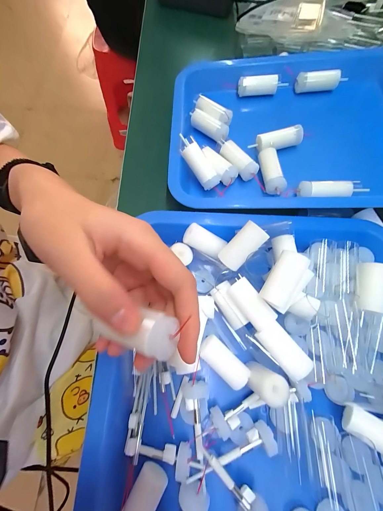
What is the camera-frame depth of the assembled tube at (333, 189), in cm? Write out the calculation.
Opposite edges: (296, 189), (369, 189)
Actual span across the view ≈ 7.4 cm
Span in pixels = 369 − 296 = 73 px
Focal length ≈ 210 px
Depth = focal length × actual span / span in pixels = 210 × 7.4 / 73 = 21.3 cm
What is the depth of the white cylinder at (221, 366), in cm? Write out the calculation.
Opposite edges: (202, 341), (246, 384)
Actual span across the view ≈ 4.9 cm
Span in pixels = √((246 − 202)² + (384 − 341)²) = 62 px
Depth = focal length × actual span / span in pixels = 210 × 4.9 / 62 = 16.6 cm
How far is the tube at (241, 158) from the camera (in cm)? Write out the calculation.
Opposite edges: (223, 143), (254, 177)
Actual span across the view ≈ 5.2 cm
Span in pixels = √((254 − 223)² + (177 − 143)²) = 46 px
Depth = focal length × actual span / span in pixels = 210 × 5.2 / 46 = 23.7 cm
